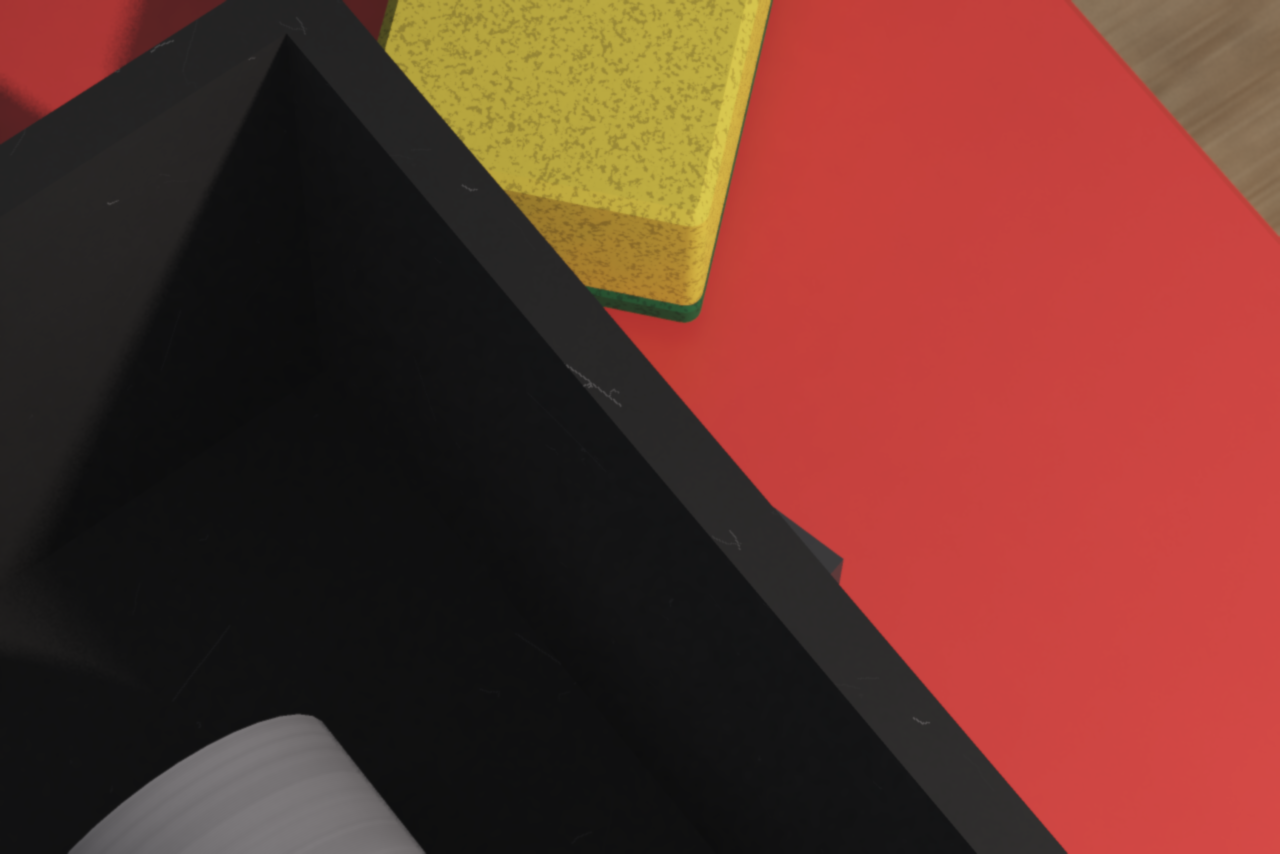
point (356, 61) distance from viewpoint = 0.620 m
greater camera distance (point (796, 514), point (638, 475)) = Point (796, 514)
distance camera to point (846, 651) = 0.582 m
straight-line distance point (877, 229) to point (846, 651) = 0.176 m
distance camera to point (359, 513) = 0.717 m
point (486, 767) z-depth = 0.698 m
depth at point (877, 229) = 0.745 m
